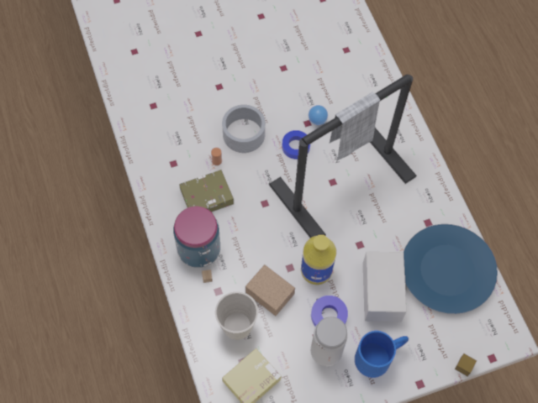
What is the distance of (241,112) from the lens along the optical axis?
187.1cm

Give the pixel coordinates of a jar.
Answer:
[197, 237]

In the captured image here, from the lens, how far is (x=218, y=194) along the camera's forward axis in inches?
70.31

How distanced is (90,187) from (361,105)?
4.666 ft

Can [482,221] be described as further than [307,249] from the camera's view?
Yes

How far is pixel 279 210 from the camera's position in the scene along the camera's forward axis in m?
1.803

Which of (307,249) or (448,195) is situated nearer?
(307,249)

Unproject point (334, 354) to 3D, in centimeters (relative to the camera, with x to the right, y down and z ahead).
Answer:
(11.8, 27.8, 158.9)

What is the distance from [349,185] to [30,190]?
131.6 cm

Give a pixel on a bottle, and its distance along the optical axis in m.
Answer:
(318, 259), 1.638 m

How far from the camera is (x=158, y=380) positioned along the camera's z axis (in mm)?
2517

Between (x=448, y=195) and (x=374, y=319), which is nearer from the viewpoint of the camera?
(x=374, y=319)

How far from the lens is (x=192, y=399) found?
8.189 ft

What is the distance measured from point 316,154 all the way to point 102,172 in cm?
113.4

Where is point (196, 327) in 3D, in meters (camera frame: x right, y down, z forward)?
(-0.140, 0.242, 1.694)

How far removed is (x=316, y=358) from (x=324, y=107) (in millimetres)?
545

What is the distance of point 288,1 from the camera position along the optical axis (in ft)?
6.672

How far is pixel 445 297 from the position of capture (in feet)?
5.644

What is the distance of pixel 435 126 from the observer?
2895 mm
